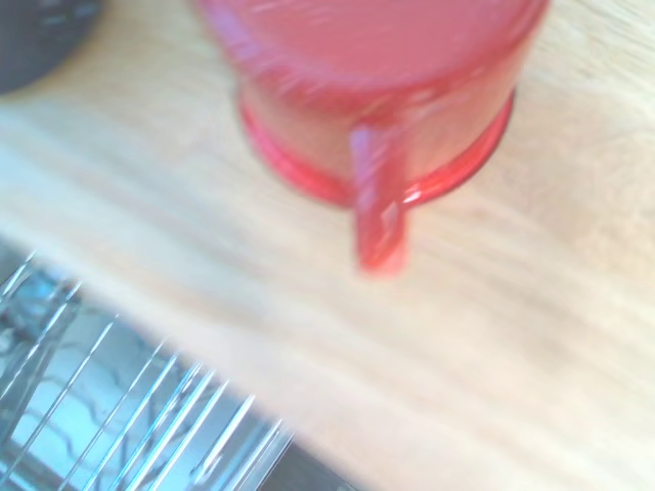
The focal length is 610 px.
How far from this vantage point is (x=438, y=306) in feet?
0.65

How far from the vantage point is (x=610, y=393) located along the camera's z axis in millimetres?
192

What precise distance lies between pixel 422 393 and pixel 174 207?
0.333 feet

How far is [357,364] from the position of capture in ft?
0.65

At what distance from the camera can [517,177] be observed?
0.20 meters

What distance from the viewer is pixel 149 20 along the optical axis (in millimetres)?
212

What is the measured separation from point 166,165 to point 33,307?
348 mm

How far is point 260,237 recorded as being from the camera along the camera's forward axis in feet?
0.67

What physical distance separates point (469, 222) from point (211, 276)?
86 mm

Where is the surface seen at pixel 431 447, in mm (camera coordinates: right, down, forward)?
(30, 62, 192)

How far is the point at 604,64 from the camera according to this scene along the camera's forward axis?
0.670 feet

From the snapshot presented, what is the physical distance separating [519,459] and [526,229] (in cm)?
7.2

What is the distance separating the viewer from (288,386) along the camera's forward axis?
0.20 meters

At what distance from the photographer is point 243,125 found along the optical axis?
8.14 inches

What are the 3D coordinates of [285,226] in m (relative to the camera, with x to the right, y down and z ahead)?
(-0.017, -0.008, 0.203)

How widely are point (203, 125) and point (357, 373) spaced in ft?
0.32

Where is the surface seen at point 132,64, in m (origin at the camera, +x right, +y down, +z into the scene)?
(-0.070, -0.063, 0.211)

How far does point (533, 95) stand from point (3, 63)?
168 mm
